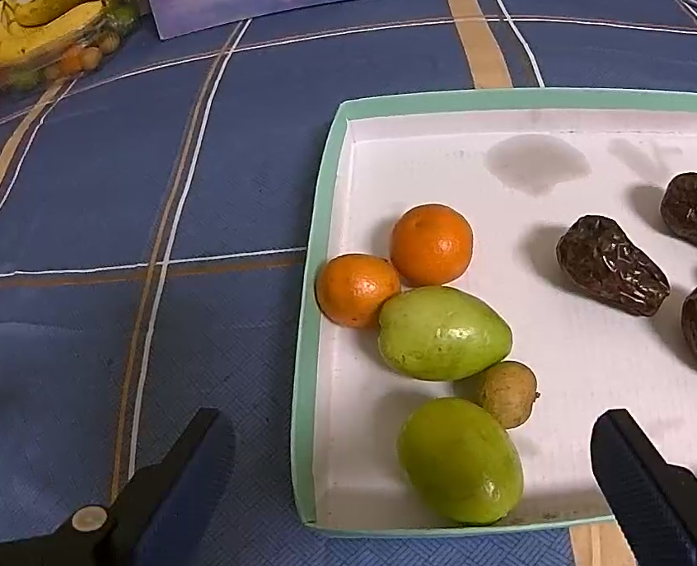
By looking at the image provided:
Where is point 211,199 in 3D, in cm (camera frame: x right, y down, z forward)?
(-8.5, -5.1, 30.1)

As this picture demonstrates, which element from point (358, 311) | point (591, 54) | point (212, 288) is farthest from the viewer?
point (591, 54)

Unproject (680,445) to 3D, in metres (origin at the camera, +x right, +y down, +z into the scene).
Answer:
(0.136, 0.069, 0.170)

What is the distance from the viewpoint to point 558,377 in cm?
19.9

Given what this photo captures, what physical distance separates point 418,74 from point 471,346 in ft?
0.73

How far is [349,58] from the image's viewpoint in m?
0.36

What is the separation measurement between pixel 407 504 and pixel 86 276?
0.23 metres

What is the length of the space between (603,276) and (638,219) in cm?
6.8

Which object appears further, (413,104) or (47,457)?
(413,104)

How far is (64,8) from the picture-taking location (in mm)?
427

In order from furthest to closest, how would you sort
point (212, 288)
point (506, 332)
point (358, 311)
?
1. point (212, 288)
2. point (358, 311)
3. point (506, 332)

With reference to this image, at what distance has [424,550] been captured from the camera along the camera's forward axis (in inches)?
6.83

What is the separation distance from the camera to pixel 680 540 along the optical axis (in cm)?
5.9

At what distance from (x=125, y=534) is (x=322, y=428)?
0.449 feet

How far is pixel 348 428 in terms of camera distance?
206 mm

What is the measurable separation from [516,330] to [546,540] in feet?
0.30

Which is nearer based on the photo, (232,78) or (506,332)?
(506,332)

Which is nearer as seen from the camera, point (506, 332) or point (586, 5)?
point (506, 332)

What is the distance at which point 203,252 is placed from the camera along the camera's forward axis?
0.913 ft

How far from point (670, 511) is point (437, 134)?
0.858 ft

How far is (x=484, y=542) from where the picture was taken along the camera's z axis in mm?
171

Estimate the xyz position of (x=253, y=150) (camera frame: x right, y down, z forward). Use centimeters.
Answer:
(-6.3, -8.6, 31.8)

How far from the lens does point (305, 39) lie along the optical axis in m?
0.39
